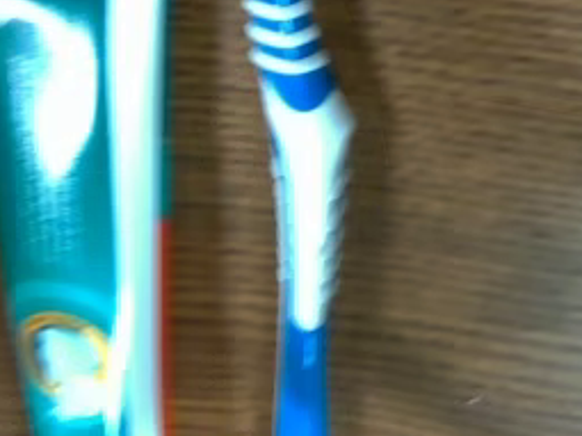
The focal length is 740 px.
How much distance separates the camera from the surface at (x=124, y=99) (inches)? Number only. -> 4
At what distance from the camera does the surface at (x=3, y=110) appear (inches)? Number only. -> 4
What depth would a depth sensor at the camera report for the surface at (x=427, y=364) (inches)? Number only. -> 5
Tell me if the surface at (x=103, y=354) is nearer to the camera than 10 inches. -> Yes.
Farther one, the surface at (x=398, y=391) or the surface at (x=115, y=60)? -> surface at (x=398, y=391)
